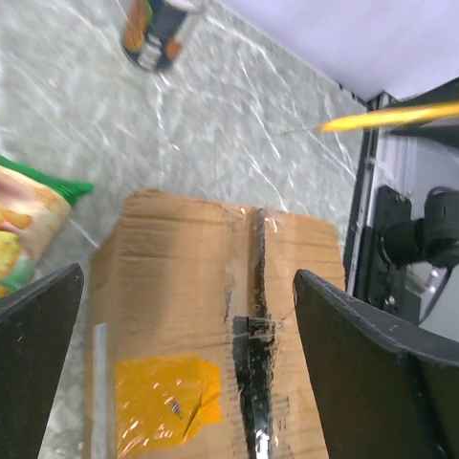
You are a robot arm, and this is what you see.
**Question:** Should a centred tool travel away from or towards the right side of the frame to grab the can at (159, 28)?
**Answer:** away from

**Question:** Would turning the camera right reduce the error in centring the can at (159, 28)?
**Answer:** no

